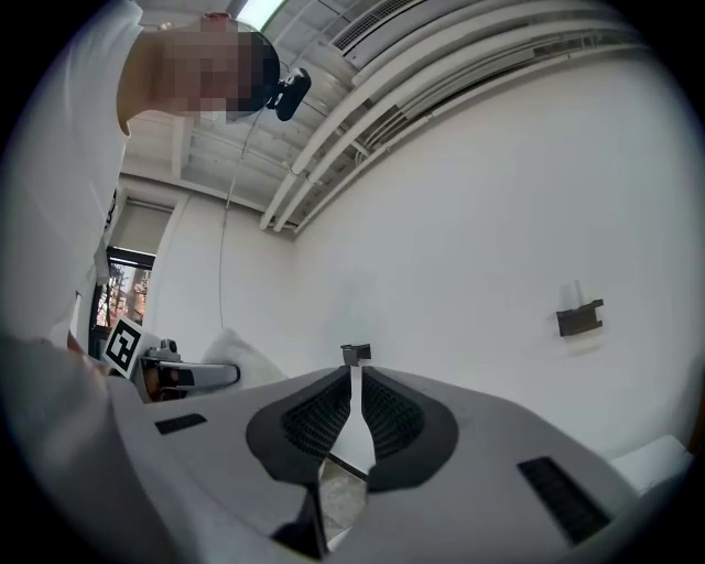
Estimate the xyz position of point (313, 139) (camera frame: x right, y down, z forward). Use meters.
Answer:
(-0.344, -1.169, 1.101)

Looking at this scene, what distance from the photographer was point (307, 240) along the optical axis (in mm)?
2013

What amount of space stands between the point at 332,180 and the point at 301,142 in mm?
615

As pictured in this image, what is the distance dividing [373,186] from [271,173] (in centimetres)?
132.4

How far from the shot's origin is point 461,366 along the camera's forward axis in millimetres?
658

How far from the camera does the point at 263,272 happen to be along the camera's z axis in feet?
6.30

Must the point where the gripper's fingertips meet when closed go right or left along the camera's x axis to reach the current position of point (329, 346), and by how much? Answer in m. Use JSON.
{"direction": "left", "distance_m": 0.210}

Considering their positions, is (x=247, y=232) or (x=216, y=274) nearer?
(x=216, y=274)

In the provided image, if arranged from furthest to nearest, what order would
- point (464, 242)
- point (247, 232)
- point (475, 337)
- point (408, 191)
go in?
point (247, 232)
point (408, 191)
point (464, 242)
point (475, 337)

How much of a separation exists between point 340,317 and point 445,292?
82.0cm

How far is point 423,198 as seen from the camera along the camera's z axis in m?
0.96

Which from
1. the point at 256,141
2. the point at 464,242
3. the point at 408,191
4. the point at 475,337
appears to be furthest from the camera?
the point at 256,141

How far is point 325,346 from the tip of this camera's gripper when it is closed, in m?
1.42

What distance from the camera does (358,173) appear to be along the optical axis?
1.51 metres

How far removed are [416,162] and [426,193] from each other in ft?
1.06

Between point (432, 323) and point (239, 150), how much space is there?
2.40 meters

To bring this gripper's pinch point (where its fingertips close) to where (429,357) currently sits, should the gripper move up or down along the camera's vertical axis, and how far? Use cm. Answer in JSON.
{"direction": "down", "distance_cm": 34.0}

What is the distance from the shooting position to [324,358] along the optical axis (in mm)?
1391

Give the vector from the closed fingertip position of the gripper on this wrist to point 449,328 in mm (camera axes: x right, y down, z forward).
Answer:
(470, 178, 632)

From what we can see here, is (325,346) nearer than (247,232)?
Yes

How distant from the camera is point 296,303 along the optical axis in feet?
6.33

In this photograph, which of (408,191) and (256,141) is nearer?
(408,191)

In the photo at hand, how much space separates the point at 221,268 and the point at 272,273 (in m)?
0.61

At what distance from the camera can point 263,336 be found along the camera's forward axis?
1.72 metres

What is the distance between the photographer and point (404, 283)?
0.97 m

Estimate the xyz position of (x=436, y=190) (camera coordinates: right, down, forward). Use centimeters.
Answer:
(50.6, -57.2, 90.3)

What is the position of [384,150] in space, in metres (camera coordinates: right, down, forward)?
(0.252, -1.119, 1.193)
